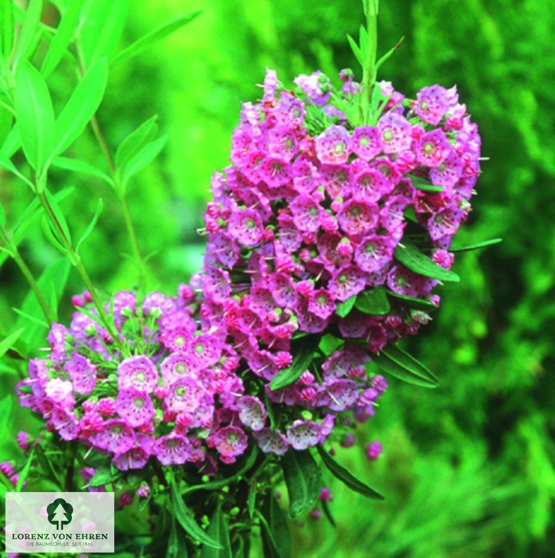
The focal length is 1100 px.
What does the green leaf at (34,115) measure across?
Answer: 0.5in.
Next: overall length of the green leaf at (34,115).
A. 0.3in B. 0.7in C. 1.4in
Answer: C
